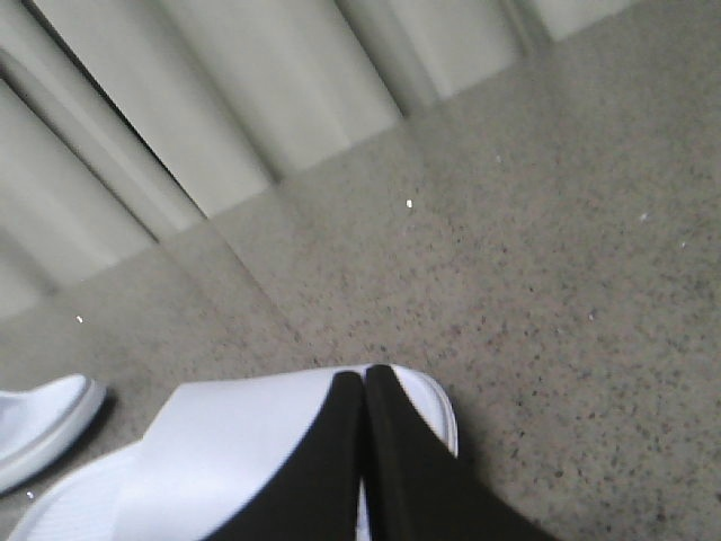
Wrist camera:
In the image, to point at the slipper at x=206, y=473, up or down for the end effector? down
Project the fingertip-to-slipper at x=206, y=473 vector onto the approach axis: how long is it in inches? Round it. 3
How much lateral travel brings the tool tip in line with the slipper at x=206, y=473 in inches? Round it. 2 left
